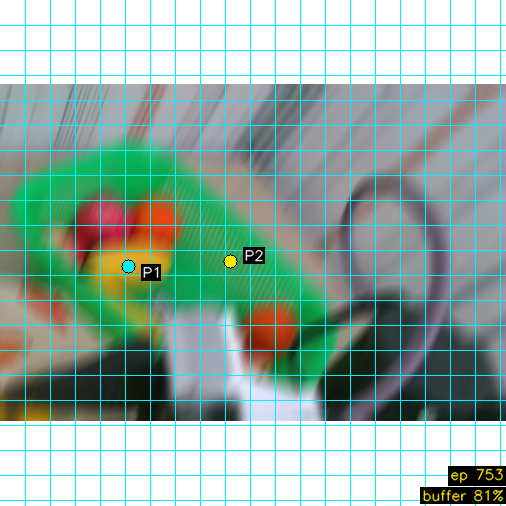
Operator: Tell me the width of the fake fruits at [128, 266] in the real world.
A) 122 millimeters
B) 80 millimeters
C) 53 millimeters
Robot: C) 53 millimeters
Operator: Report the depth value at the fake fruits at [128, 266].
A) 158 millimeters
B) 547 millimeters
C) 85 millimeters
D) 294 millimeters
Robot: B) 547 millimeters
